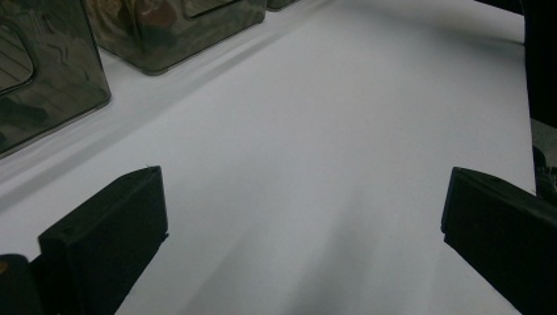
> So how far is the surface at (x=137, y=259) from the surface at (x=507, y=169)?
around 9.3in
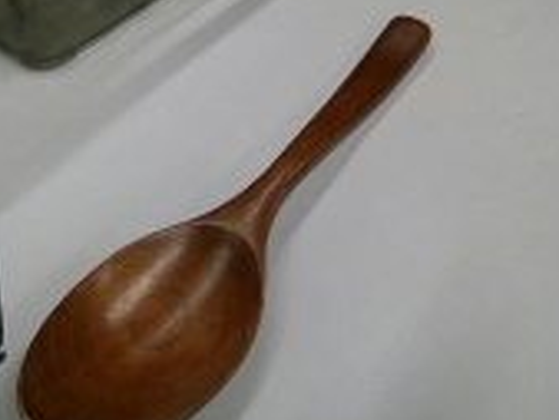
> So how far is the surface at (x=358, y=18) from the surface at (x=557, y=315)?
around 5.1in
